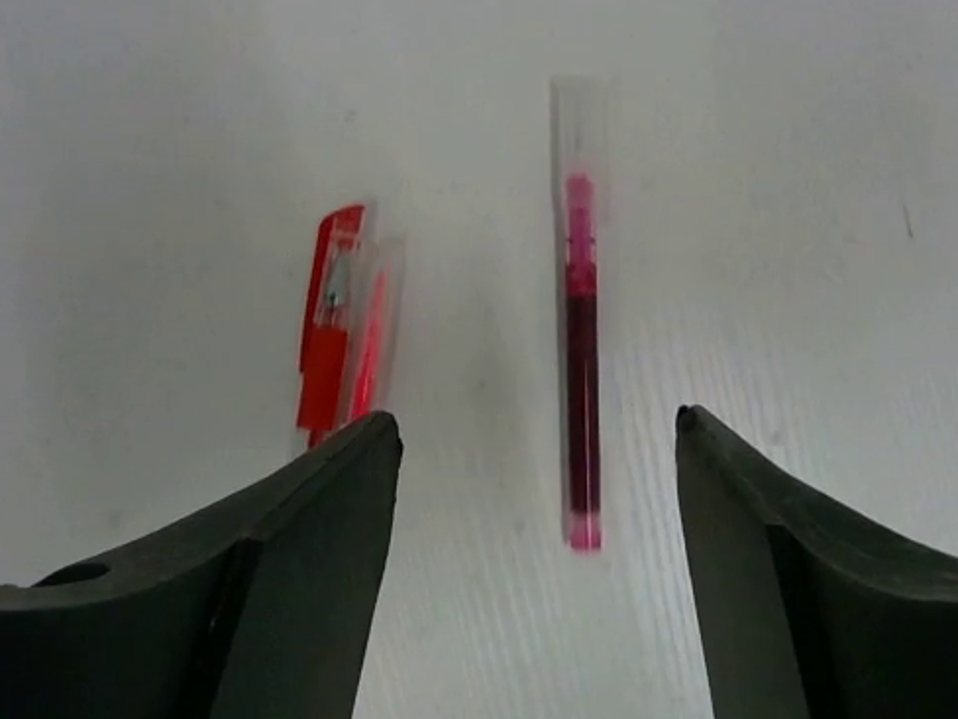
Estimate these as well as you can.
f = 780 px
how far ahead along the gripper direction is the red pen near <580, 99>
5.0in
Left or right of the claw is the red pen near <580, 99>?
Right
